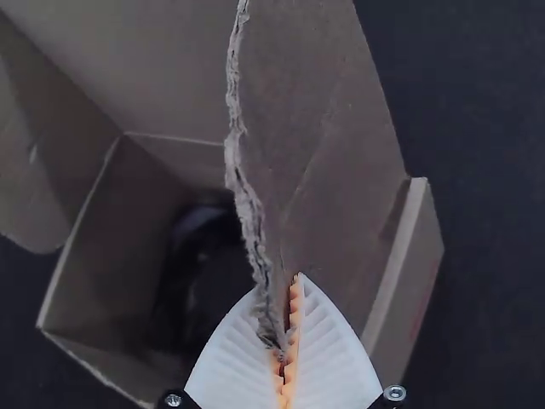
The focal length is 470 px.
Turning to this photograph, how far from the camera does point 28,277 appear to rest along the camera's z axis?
1.297ft

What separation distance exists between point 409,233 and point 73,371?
0.286 m

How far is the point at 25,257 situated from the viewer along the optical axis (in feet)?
1.348

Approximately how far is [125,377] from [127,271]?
0.073m

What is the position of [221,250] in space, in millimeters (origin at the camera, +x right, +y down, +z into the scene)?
(-36, 23, 295)

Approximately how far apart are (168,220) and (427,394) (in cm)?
19.6

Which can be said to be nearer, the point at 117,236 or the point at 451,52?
the point at 117,236

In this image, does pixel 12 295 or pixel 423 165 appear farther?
pixel 12 295

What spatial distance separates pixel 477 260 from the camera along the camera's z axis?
0.243m

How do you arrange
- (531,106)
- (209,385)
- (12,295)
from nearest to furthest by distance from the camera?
1. (209,385)
2. (531,106)
3. (12,295)

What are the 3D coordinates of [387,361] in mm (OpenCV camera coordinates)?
(48, 64, 192)

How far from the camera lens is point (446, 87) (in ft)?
0.986

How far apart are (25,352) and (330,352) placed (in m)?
0.359

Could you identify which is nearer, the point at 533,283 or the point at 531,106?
the point at 533,283

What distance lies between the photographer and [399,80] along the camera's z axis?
319mm

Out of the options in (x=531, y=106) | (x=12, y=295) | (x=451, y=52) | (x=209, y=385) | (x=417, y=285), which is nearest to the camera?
(x=209, y=385)

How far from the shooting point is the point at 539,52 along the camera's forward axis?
0.920ft

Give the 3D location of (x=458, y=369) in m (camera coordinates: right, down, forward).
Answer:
(0.096, 0.083, 0.221)

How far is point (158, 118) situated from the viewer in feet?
0.766

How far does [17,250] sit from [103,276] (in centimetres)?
23.4

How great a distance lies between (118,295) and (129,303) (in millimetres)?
11

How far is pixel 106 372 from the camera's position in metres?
0.228

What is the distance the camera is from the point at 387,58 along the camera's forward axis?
13.11 inches
